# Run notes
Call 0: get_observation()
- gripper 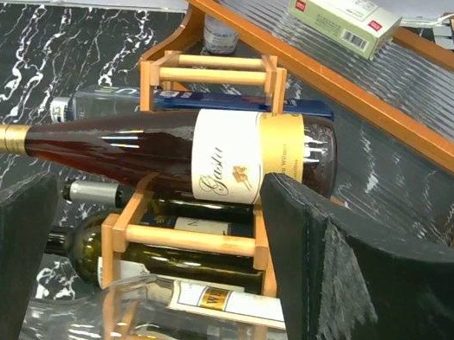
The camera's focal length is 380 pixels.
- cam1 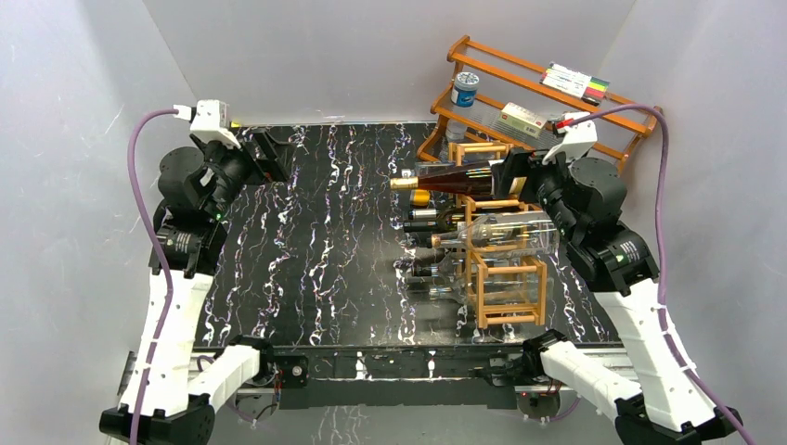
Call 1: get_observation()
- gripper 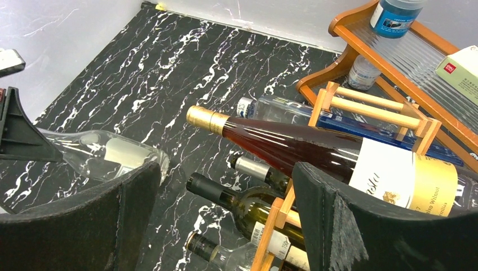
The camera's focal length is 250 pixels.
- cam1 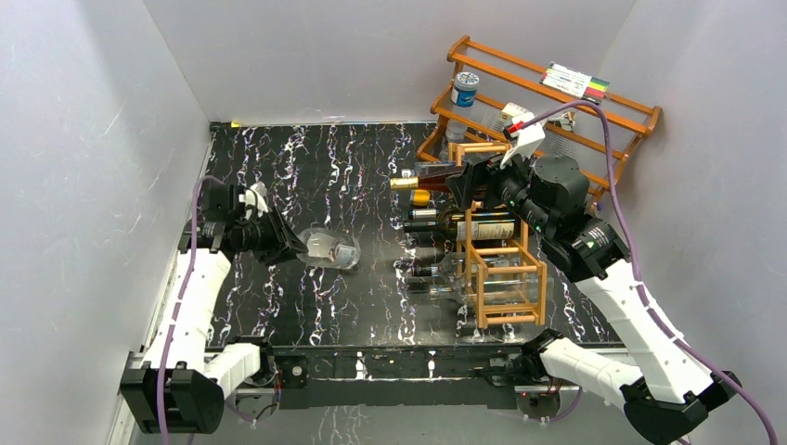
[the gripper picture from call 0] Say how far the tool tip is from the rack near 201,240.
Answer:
0.136 m from the fingertips.
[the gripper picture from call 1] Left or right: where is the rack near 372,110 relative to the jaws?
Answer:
The answer is right.
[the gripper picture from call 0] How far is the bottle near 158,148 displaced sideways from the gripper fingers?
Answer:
About 0.007 m to the left, I think.
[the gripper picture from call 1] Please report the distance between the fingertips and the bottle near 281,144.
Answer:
0.138 m from the fingertips.
